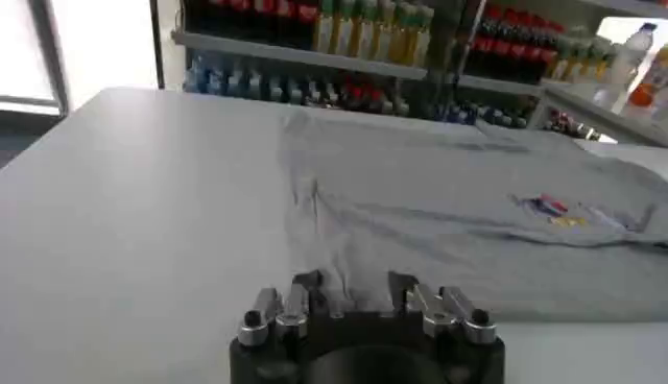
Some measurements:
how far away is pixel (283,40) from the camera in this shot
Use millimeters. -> around 1187 mm
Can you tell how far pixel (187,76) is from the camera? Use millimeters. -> around 1235 mm
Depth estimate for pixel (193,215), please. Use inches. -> around 11.1 in
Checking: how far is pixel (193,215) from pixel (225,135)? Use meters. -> around 0.159 m
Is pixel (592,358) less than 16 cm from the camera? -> no
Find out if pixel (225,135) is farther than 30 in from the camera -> no
